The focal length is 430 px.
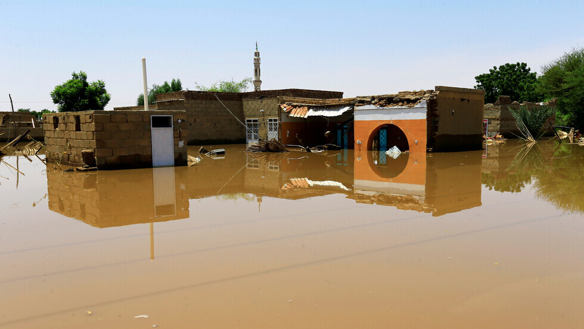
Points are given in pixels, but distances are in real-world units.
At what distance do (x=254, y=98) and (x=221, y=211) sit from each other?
940 inches

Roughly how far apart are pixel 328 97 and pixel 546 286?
97.0ft

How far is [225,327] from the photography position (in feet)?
12.0

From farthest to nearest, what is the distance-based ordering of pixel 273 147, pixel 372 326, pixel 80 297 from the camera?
pixel 273 147
pixel 80 297
pixel 372 326

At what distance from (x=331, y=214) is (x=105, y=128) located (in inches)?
410

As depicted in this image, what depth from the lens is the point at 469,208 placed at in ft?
27.5

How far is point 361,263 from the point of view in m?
5.18

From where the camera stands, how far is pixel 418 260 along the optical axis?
524 cm

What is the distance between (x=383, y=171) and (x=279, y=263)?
1015 cm

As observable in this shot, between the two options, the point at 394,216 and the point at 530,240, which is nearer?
the point at 530,240

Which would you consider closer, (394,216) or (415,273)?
(415,273)

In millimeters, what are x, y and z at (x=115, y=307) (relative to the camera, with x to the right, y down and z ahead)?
(-1667, 1348, 4074)

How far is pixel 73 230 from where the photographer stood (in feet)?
23.0

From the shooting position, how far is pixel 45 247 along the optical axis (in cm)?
606

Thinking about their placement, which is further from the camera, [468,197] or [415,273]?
[468,197]

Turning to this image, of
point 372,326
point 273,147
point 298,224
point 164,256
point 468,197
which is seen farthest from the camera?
point 273,147

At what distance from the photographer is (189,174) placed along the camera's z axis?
571 inches

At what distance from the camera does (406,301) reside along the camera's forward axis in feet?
13.4

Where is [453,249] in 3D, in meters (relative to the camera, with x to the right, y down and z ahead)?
(2.13, 1.12, 5.68)

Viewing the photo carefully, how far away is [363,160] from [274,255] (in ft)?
44.4

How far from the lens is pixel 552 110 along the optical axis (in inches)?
1276

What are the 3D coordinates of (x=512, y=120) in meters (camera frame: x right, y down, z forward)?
(18.00, -3.55, 35.09)

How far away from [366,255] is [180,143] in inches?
498
